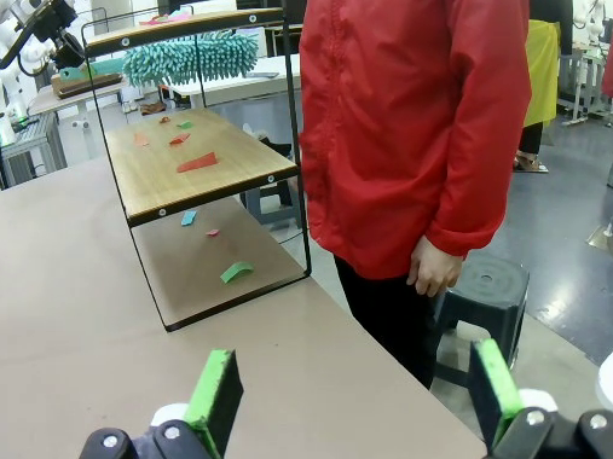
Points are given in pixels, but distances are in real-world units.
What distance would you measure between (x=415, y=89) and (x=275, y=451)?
18.36 inches

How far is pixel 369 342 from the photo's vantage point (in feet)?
1.56

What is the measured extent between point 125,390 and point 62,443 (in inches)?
3.84

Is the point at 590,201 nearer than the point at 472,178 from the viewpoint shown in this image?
No

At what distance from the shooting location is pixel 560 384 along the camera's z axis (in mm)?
1270

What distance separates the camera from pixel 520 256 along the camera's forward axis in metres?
1.96

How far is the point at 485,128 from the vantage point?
49.7 centimetres

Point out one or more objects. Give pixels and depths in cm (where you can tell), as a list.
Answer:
- duster [190,54]
- shelf [190,152]: 58.6 cm

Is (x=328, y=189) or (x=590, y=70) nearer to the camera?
(x=328, y=189)

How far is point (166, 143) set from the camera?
633 mm

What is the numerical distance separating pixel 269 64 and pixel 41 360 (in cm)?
204.7

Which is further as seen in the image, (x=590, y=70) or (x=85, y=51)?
(x=590, y=70)

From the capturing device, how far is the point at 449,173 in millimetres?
549

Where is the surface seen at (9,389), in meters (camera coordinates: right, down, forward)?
(-0.377, 0.198, 0.429)

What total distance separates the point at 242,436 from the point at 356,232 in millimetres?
389

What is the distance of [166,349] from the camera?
0.49 meters

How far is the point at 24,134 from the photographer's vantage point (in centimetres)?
210.9

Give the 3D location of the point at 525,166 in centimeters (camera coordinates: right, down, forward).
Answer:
(153.0, -45.0, 276.4)
